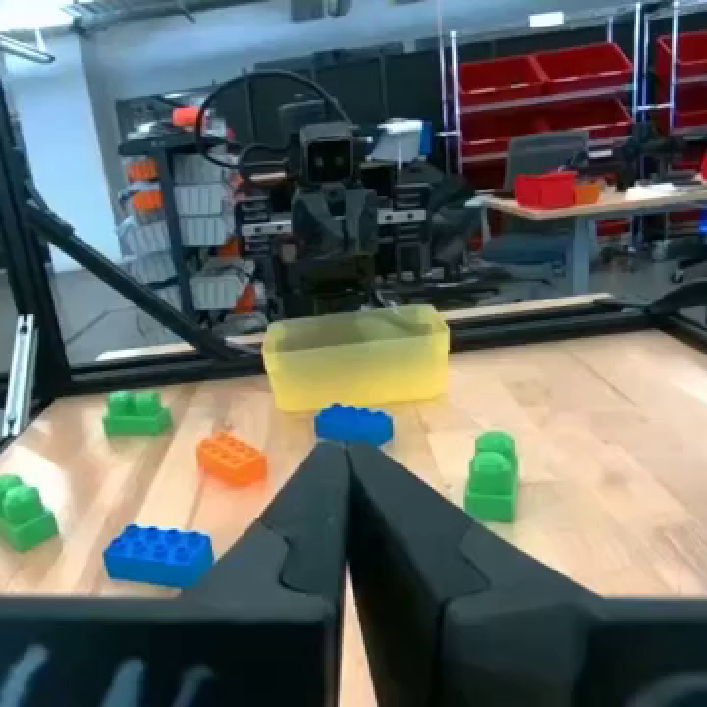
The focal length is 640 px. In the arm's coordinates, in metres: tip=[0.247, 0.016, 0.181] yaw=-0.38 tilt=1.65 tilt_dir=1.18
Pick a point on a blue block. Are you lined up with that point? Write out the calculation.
Blue block: at (154, 556)
Spot straight below the gripper: below the picture
Gap right in the picture ≈ -0.111 m
Gap up in the picture ≈ 0.245 m
Picture right, in the arm's axes = (cos(yaw), sin(yaw)) = (cos(-0.38), sin(-0.38)) = (0.929, -0.371)
Picture up, in the arm's axes = (-sin(yaw), cos(yaw)) = (0.371, 0.929)
Move = gap right · picture right + gap up · picture up = -0.111 · (0.929, -0.371) + 0.245 · (0.371, 0.929) = (-0.012, 0.269) m
New position = tip + move = (0.247, 0.016) + (-0.012, 0.269) = (0.235, 0.285) m
Distance to move = √((-0.012)² + 0.269²) = 0.269 m
Lined up (within 0.02 m)? 0.269 ≥ 0.02, so no
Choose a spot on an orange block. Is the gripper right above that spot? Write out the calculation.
Orange block: at (228, 460)
Spot straight below the gripper: below the picture
Gap right in the picture ≈ -0.073 m
Gap up in the picture ≈ 0.363 m
Picture right, in the arm's axes = (cos(yaw), sin(yaw)) = (cos(-0.38), sin(-0.38)) = (0.929, -0.371)
Picture up, in the arm's axes = (-sin(yaw), cos(yaw)) = (0.371, 0.929)
Move = gap right · picture right + gap up · picture up = -0.073 · (0.929, -0.371) + 0.363 · (0.371, 0.929) = (0.067, 0.364) m
New position = tip + move = (0.247, 0.016) + (0.067, 0.364) = (0.314, 0.380) m
Distance to move = √(0.067² + 0.364²) = 0.370 m
Lined up (within 0.02 m)? 0.370 ≥ 0.02, so no
